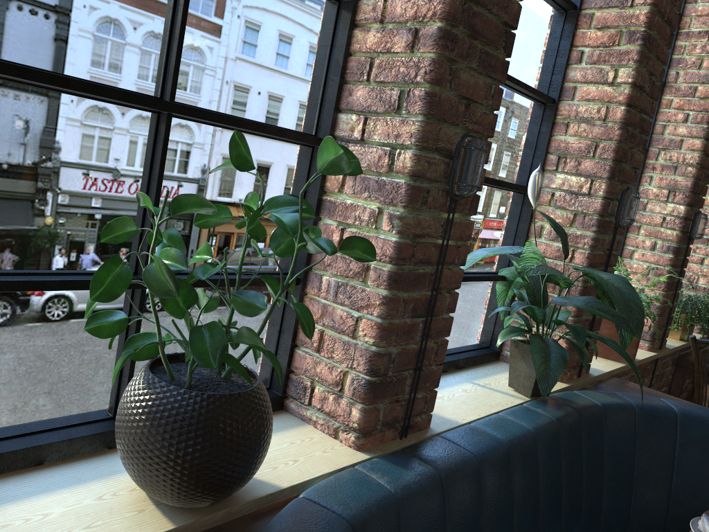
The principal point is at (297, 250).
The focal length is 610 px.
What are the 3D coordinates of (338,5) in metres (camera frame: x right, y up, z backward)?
(0.10, 0.57, -1.44)

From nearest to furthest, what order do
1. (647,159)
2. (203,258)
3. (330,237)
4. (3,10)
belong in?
(3,10) < (203,258) < (330,237) < (647,159)

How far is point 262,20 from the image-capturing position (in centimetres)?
129

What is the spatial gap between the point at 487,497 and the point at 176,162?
1.09 metres

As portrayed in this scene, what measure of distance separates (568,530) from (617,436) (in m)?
0.41

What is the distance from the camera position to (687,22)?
307 cm

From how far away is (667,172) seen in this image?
3.11m

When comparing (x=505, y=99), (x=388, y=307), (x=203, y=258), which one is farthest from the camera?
(x=505, y=99)

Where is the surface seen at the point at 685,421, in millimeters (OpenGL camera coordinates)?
(1389, -610, -2175)

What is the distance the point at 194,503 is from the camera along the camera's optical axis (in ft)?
3.37

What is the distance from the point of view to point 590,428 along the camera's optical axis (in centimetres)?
201

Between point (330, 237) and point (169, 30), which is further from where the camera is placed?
point (330, 237)

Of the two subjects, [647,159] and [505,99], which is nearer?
[505,99]

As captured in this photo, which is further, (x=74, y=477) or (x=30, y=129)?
(x=74, y=477)

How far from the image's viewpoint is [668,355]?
3455 mm

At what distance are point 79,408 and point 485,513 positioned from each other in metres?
0.99

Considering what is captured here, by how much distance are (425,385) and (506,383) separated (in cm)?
73

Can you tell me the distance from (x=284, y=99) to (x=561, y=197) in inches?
53.6

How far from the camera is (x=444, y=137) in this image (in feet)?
4.43

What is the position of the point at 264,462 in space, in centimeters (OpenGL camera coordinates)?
(-7, -44, -126)

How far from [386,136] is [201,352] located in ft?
2.25

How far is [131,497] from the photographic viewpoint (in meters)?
1.06

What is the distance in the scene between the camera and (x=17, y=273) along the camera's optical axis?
1042 millimetres
